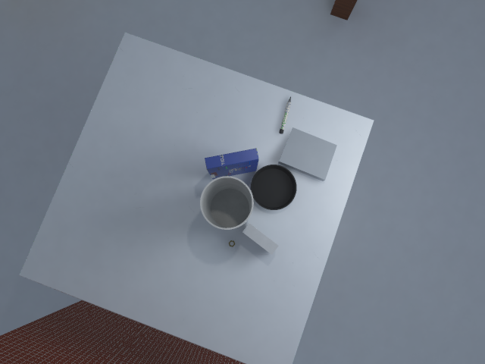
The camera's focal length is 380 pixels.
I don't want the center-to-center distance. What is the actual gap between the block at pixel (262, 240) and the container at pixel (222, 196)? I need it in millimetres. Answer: 8
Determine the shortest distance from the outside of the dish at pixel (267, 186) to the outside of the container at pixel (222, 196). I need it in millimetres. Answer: 11
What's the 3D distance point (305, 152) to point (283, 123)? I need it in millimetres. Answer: 103
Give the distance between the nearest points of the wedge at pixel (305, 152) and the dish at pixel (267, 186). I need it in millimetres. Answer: 9
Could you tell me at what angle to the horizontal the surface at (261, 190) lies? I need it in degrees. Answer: 0
